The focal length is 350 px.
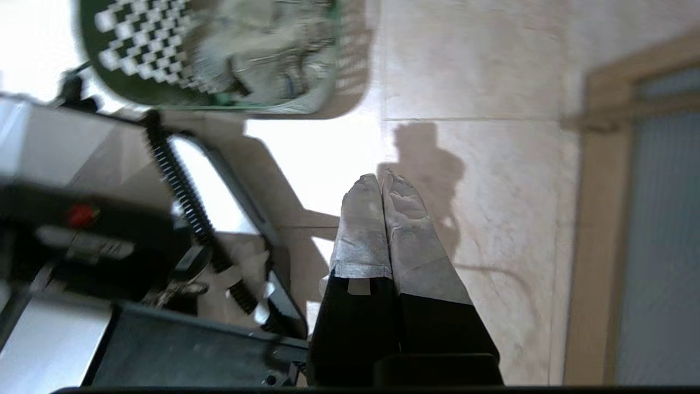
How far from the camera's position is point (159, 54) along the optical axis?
0.455m

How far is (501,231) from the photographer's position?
2.170ft

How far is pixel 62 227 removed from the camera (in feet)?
1.393

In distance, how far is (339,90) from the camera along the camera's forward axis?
647mm

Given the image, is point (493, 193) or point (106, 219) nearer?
point (106, 219)

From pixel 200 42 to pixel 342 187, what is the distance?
329 millimetres

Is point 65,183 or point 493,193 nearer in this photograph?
point 65,183

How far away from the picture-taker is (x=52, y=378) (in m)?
0.390

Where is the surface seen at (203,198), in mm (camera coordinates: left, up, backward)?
(176, -1, -415)

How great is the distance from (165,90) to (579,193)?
0.701 metres

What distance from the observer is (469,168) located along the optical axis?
0.652 metres

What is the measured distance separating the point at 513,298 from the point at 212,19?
696mm

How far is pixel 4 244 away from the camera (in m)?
0.423

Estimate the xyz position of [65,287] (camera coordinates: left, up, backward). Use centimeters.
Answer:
(34.7, -10.8, -42.2)

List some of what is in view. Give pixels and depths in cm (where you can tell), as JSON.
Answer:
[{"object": "basket", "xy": [136, 54], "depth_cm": 41.6}, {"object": "coiled black cable", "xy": [181, 185]}, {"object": "clothes", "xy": [263, 50], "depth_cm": 50.7}]

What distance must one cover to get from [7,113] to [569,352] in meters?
0.932

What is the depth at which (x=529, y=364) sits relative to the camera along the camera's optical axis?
2.202ft
